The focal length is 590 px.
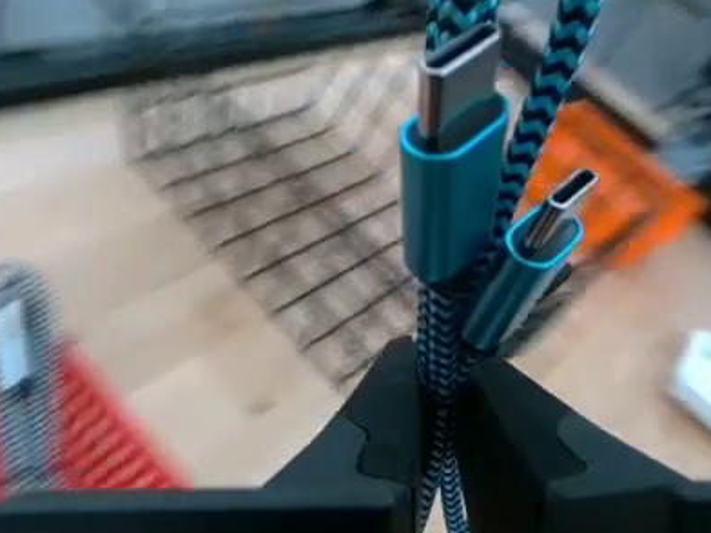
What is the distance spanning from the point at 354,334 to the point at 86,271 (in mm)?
156

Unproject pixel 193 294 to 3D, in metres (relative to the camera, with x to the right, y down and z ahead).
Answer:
(-0.092, 0.016, 0.339)

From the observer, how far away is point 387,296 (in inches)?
15.43

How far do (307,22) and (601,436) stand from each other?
1.857 ft

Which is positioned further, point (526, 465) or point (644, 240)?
point (644, 240)

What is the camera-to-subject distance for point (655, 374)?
440 millimetres

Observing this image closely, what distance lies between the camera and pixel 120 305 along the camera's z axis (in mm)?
317

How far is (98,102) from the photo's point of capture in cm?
40.3

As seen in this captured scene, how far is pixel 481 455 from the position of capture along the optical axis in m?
0.078

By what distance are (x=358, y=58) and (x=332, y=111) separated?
103 millimetres

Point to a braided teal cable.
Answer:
(468, 124)

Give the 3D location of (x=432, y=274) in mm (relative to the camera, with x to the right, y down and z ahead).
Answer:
(10, 1, 76)

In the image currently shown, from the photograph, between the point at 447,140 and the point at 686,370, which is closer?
the point at 447,140

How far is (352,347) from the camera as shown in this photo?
14.02 inches

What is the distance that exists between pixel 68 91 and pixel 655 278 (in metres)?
0.499

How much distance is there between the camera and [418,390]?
3.33 inches

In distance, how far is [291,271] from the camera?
376 millimetres

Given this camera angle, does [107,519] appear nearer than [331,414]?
Yes
